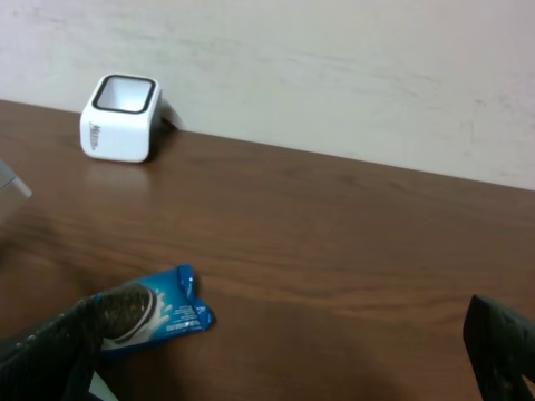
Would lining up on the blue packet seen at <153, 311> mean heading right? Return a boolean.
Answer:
false
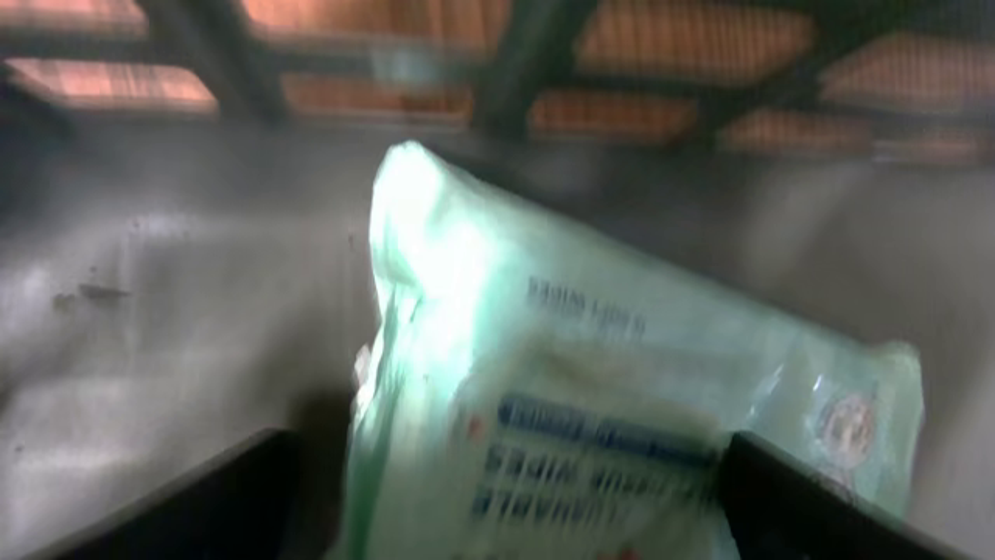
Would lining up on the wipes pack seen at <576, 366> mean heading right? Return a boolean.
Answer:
true
